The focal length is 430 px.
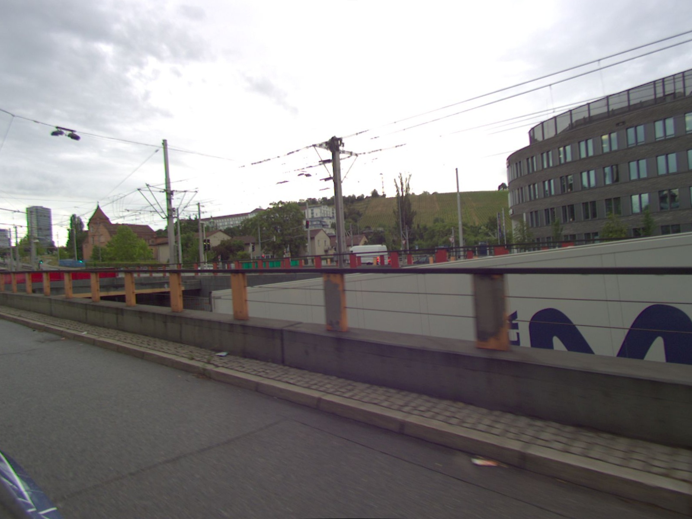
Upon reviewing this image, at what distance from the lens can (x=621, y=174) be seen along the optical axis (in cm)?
4766

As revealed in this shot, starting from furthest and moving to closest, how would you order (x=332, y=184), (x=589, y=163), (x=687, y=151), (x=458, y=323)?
1. (x=589, y=163)
2. (x=687, y=151)
3. (x=332, y=184)
4. (x=458, y=323)

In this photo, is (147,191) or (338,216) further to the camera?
(147,191)

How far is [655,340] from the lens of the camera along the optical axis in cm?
436

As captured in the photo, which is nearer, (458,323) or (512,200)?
(458,323)

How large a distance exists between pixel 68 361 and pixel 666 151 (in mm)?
54169

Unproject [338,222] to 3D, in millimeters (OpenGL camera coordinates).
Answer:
(-390, 1957, -23904)

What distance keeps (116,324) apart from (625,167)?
53.5 metres

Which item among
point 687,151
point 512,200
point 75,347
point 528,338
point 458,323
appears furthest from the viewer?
point 512,200

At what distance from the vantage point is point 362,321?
6994mm

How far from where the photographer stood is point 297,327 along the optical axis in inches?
313

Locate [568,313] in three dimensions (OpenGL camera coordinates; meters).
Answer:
(2.52, -0.60, -4.82)

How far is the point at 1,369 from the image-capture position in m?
8.62

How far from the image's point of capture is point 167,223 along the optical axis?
122 ft

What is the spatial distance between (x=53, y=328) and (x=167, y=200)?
26.9 meters

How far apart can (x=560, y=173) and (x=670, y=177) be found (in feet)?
39.6

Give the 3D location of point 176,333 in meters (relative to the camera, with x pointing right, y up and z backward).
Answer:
(-3.07, -1.31, -7.88)

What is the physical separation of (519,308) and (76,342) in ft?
33.3

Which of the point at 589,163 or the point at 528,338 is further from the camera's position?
the point at 589,163

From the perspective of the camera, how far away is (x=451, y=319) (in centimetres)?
590

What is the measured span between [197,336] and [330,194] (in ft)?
65.5

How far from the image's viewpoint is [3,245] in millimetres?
79859

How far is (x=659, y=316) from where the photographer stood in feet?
14.2
